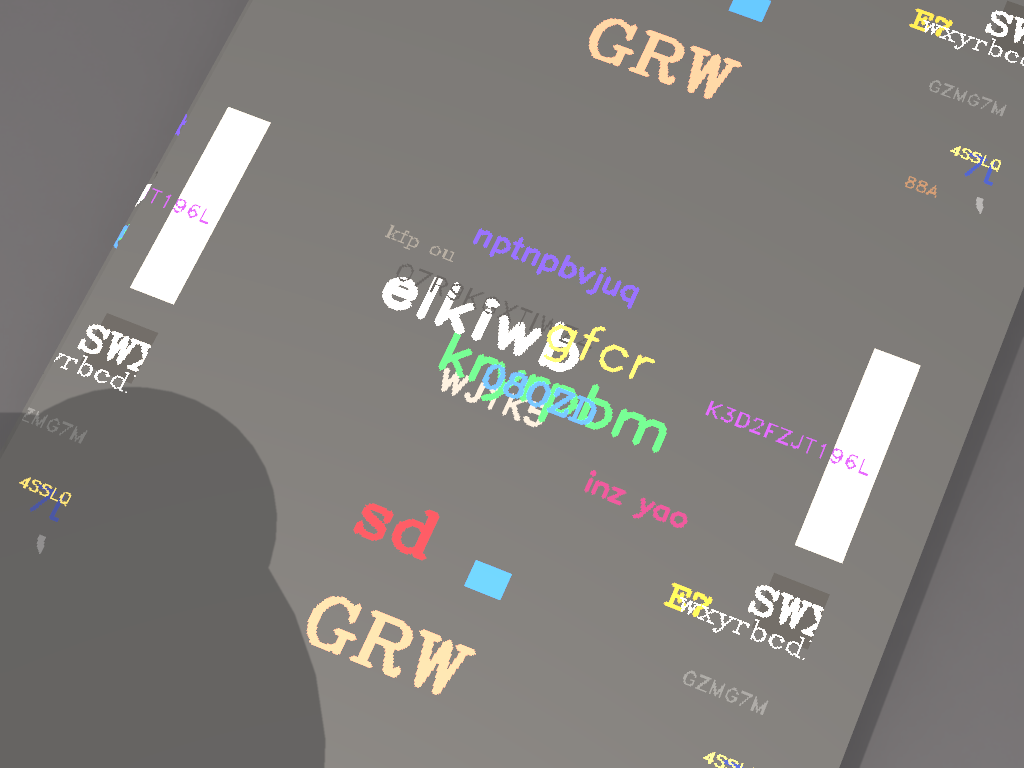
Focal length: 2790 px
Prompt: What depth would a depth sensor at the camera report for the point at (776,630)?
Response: 442 mm

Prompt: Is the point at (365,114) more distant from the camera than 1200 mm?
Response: no

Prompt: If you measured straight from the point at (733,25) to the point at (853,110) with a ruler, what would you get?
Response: 27 mm

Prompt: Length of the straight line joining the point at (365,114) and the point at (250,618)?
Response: 94 mm

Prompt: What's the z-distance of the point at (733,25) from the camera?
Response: 491 mm

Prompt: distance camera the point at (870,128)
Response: 482 mm

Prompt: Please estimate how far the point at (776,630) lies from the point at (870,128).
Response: 95 mm

